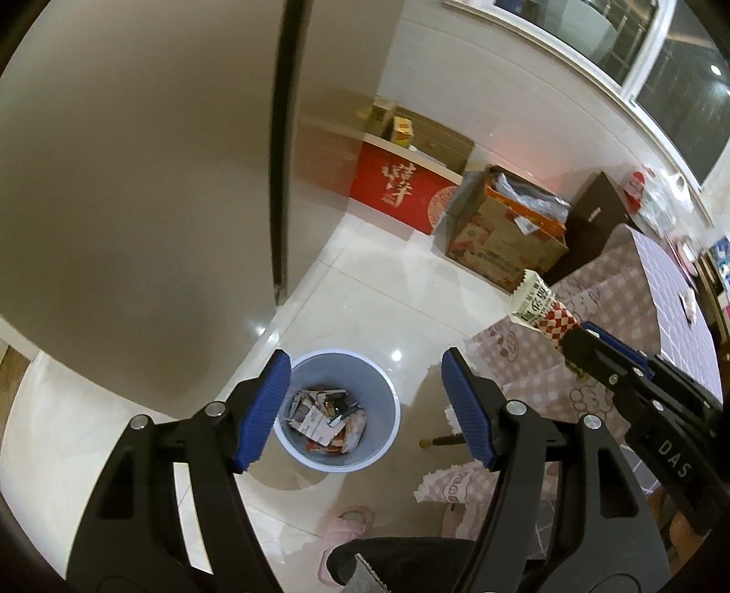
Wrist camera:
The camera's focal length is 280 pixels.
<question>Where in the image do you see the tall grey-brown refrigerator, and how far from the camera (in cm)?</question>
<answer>(137, 183), 17.6 centimeters</answer>
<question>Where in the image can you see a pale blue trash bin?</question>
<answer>(388, 402)</answer>
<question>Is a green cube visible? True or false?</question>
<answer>false</answer>
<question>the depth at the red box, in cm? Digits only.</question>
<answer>104.4</answer>
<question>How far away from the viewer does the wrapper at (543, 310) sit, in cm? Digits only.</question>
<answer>12.5</answer>
